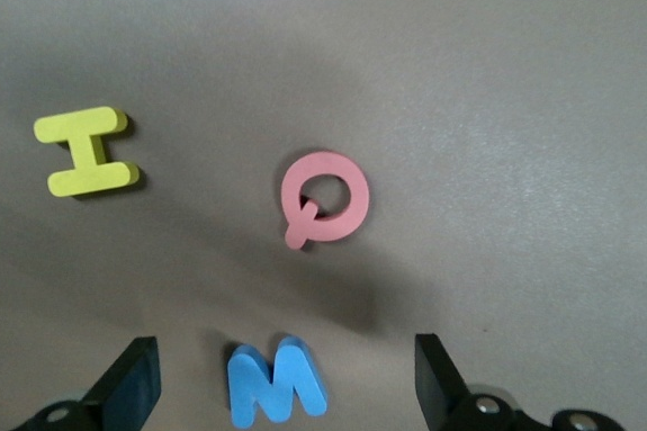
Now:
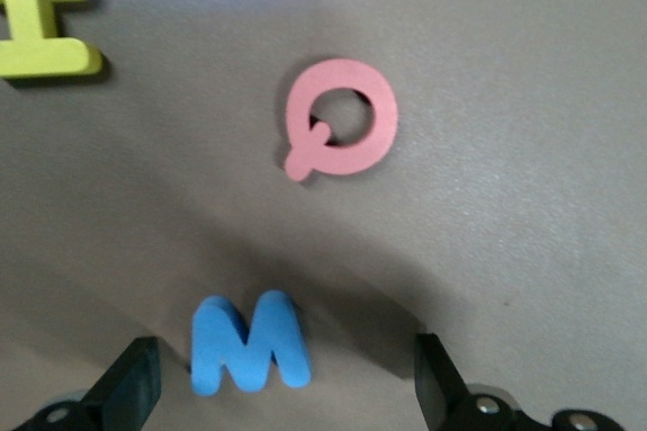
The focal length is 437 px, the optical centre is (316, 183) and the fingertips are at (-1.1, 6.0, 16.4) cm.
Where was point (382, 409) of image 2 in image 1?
[391, 429]
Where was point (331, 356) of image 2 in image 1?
[344, 386]
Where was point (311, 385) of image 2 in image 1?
[329, 412]
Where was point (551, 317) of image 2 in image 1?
[528, 338]
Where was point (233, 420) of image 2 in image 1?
out of view
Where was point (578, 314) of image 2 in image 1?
[551, 333]
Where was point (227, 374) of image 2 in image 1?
[259, 408]
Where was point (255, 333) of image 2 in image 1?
[278, 373]
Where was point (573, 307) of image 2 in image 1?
[545, 327]
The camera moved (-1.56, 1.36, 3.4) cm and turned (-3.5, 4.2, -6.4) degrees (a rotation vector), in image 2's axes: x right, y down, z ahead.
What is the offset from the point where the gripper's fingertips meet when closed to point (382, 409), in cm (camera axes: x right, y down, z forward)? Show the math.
Match in image 1: (391, 429)
Lens distortion: small
Without the rotation = (391, 429) rotated by (3.5, -4.2, 6.4) degrees = (331, 398)
Parallax in x = 331 − 382 = -51 px
Pixels from centre = 331 − 316 = 15 px
Depth = (focal length × move right − pixels from centre × move ahead) ÷ parallax = (437 × (-1.56) − 15 × 3.4) ÷ (-51) = (-681.72 − 51) ÷ (-51) = -732.72 ÷ (-51) = 14.4 cm
Right of the camera = (x − centre x) × depth ÷ focal length = (382 − 316) × 14.4 ÷ 437 = 2.2 cm
Down from the camera = (y − centre y) × depth ÷ focal length = (409 − 183) × 14.4 ÷ 437 = 7.4 cm
From the fingertips = (right, down, depth) − fingertips = (2.2, 7.4, 14.4) − (-1.1, 6.0, 16.4) = (3.3, 1.4, -2.0) cm
Between the fingers? maybe
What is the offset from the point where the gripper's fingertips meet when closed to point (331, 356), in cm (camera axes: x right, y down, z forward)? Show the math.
Match in image 1: (344, 386)
Lens distortion: small
Without the rotation = (344, 386) rotated by (3.5, -4.2, 6.4) degrees = (291, 354)
Parallax in x = 291 − 331 = -40 px
Pixels from centre = 291 − 316 = -25 px
Depth = (focal length × move right − pixels from centre × move ahead) ÷ parallax = (437 × (-1.56) − (-25) × 3.4) ÷ (-40) = (-681.72 − (-85)) ÷ (-40) = -596.72 ÷ (-40) = 14.9 cm
Right of the camera = (x − centre x) × depth ÷ focal length = (331 − 316) × 14.9 ÷ 437 = 0.5 cm
Down from the camera = (y − centre y) × depth ÷ focal length = (356 − 183) × 14.9 ÷ 437 = 5.9 cm
From the fingertips = (right, down, depth) − fingertips = (0.5, 5.9, 14.9) − (-1.1, 6.0, 16.4) = (1.6, -0.1, -1.5) cm
Between the fingers? yes
